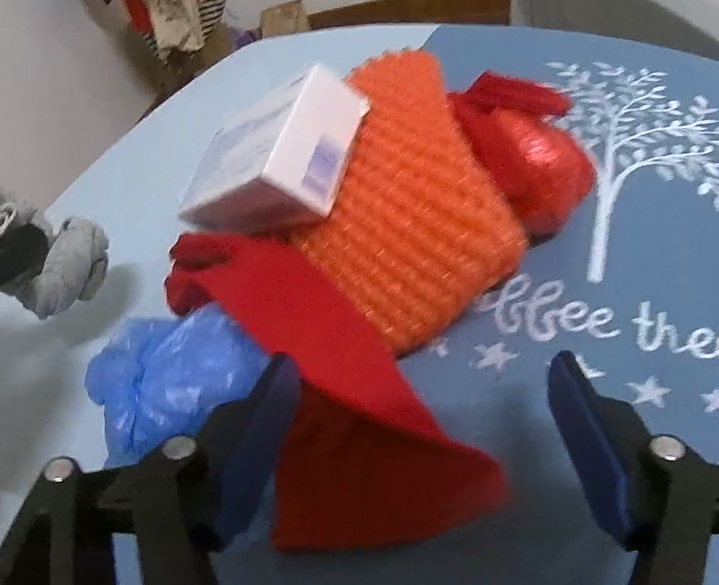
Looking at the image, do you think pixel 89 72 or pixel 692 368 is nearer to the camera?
pixel 692 368

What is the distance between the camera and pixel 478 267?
12.5cm

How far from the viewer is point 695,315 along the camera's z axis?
13.9 cm

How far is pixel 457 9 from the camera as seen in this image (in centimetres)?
171.4

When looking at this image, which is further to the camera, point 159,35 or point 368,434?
point 159,35

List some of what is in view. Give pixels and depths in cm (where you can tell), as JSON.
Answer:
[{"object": "blue plastic bag", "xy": [169, 377], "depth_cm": 13.2}, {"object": "blue tablecloth", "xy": [677, 283], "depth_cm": 15.0}, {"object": "orange mesh sleeve", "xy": [416, 217]}, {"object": "red foil wrapper", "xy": [539, 166], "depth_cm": 15.0}]

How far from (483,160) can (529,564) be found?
13.3 cm

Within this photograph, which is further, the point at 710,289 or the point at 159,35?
the point at 159,35

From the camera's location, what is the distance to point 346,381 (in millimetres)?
135

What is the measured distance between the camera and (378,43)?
1.227 ft

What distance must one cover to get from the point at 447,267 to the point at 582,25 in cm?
116.5

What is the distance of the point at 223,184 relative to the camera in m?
0.177

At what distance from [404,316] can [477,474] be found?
0.183ft

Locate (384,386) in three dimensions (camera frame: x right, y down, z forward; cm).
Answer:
(0.7, 3.0, 13.9)

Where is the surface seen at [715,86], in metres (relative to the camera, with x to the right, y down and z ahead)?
(0.266, -0.153, 0.230)

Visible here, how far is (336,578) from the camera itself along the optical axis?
0.394ft

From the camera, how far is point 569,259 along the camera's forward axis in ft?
0.570

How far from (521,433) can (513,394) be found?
0.015 metres
